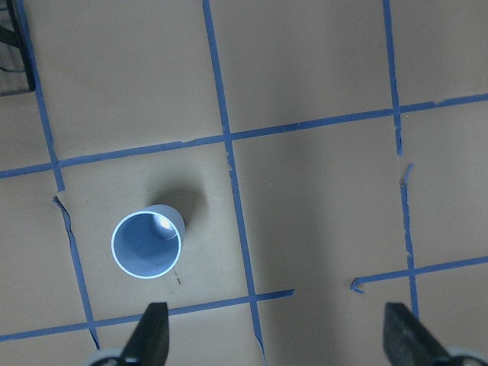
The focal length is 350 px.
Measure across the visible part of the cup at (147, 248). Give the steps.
Actual span: about 8.9 cm
Edge pixels: (147, 207), (147, 278)
Span in the image = 278 - 207 = 71 px
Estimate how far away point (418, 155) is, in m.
0.506
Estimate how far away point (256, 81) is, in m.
0.485
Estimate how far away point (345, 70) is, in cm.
48.7
